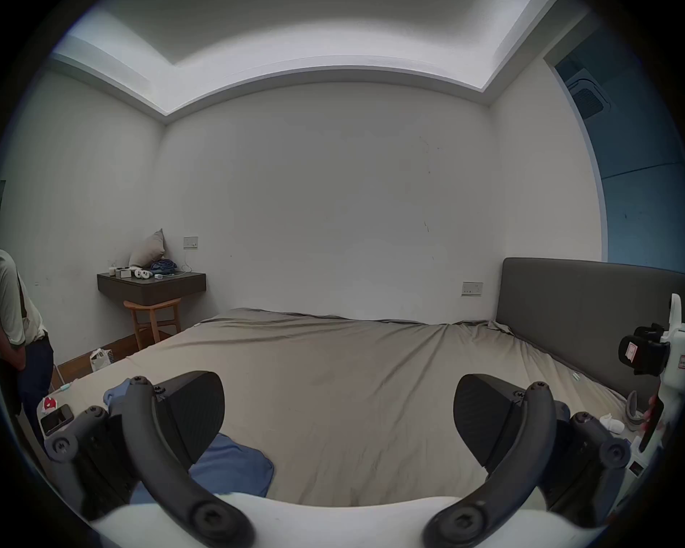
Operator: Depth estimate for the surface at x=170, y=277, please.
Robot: 108.3 centimetres
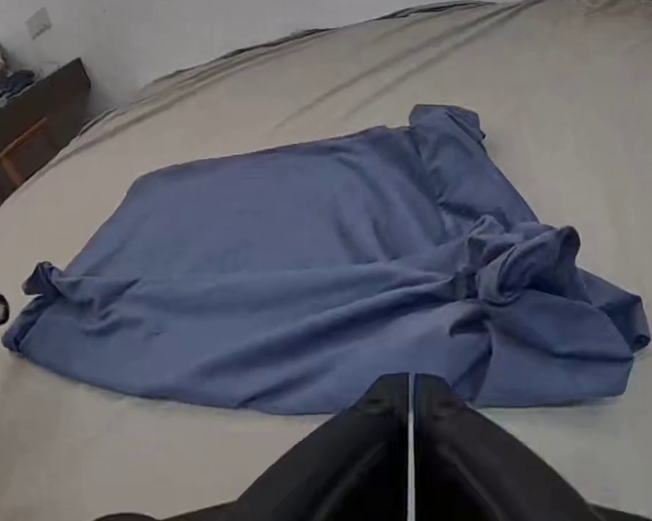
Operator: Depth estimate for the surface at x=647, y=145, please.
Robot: 32.7 centimetres
